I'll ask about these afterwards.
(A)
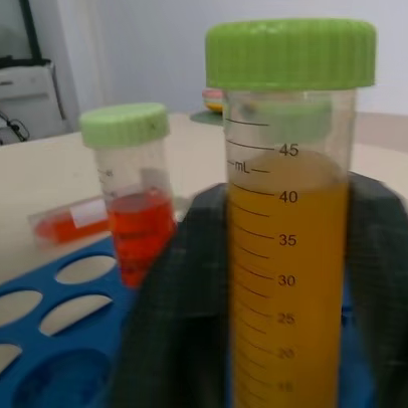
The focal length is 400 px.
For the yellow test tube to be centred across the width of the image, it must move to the left.
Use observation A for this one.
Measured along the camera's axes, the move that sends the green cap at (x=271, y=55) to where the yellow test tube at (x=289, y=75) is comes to 0.003 m right, 0.003 m down and 0.001 m forward.
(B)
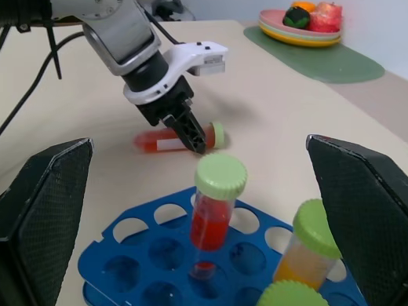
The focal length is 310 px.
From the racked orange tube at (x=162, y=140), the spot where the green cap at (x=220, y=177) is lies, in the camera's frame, 0.041 m right, 0.016 m down and 0.171 m back.
